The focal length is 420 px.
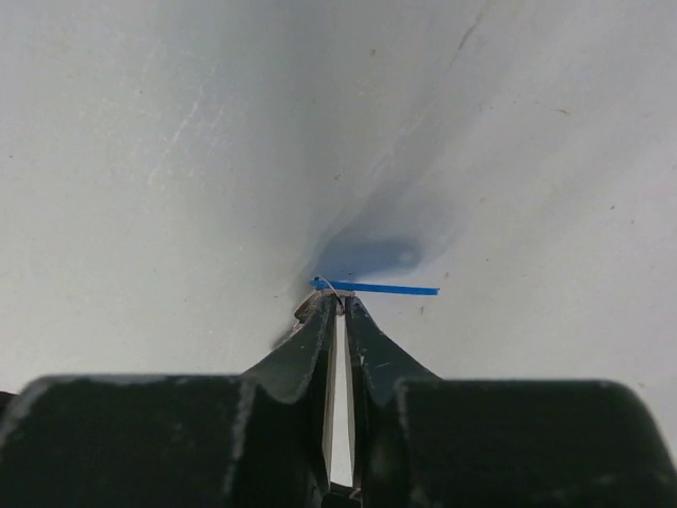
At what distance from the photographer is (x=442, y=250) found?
168 mm

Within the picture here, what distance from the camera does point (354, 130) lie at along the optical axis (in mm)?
137

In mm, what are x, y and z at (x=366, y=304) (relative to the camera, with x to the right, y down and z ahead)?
(10, 20, 179)

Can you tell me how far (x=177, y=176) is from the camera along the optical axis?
0.14 metres

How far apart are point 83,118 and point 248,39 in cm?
5.5

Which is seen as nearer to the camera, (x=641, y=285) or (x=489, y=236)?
(x=489, y=236)

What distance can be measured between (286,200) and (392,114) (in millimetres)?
47

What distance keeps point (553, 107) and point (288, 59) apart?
0.09m

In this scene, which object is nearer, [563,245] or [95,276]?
[95,276]

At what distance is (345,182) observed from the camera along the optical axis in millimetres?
147

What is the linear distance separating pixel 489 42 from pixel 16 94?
5.58 inches

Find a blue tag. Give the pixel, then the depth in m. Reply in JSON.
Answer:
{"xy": [381, 289], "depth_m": 0.174}

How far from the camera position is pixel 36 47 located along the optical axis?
0.11 metres

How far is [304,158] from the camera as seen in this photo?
140 mm

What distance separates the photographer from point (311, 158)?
0.460 feet

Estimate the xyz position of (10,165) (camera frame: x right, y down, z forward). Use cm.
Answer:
(-10.4, -2.8, 12.8)

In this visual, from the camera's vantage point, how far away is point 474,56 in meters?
0.13

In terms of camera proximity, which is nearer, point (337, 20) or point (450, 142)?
point (337, 20)
